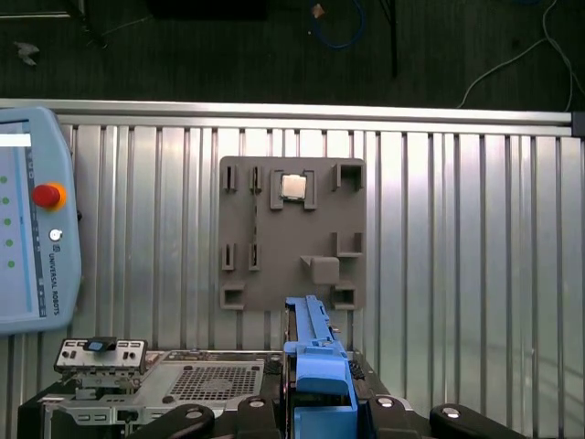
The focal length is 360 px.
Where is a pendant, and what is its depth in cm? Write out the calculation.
Pixel: (36, 219)
Endpoints: (40, 107), (40, 330)
Apparent span = 330 - 107 = 223 px
Real span ~ 29.2 cm
Distance = focal length * real span / apparent span = 360 * 29.2 / 223 = 47.1 cm
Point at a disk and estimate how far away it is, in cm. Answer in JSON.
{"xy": [314, 352], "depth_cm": 14.0}
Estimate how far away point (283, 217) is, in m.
0.51
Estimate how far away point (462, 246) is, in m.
0.53
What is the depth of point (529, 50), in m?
1.41
